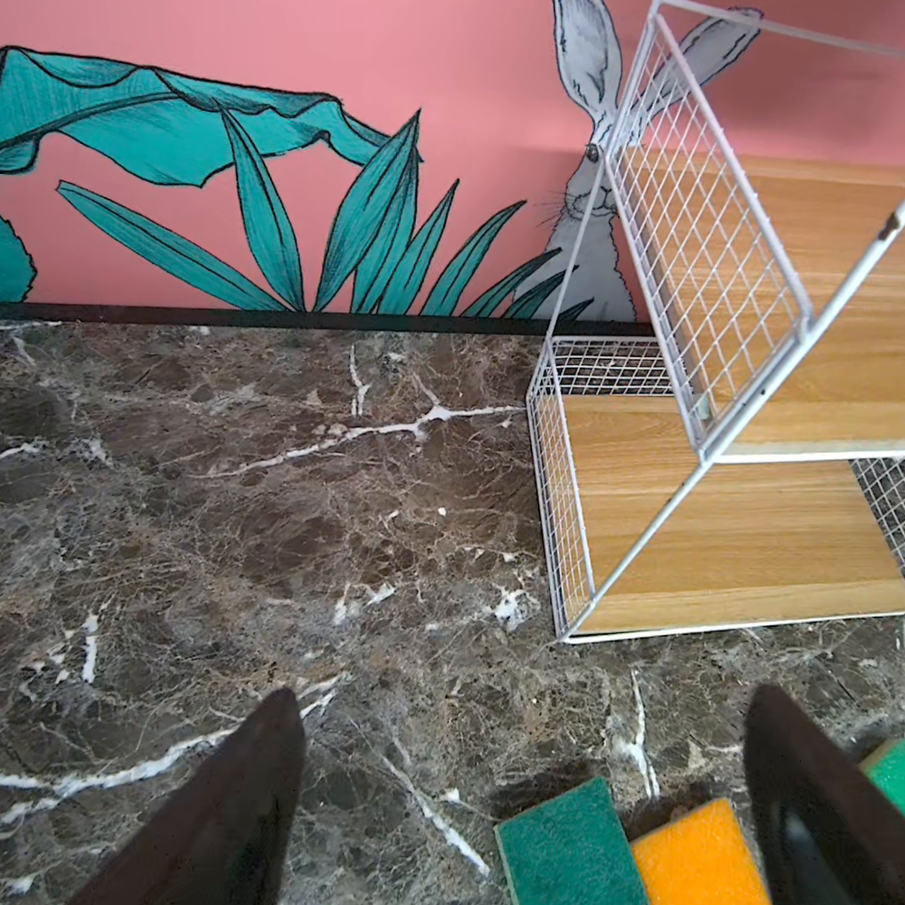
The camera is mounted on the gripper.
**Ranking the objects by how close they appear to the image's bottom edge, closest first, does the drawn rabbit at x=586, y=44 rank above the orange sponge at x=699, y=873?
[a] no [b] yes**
[a]

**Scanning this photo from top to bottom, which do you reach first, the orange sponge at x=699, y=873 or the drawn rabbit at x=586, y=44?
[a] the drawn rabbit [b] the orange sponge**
[a]

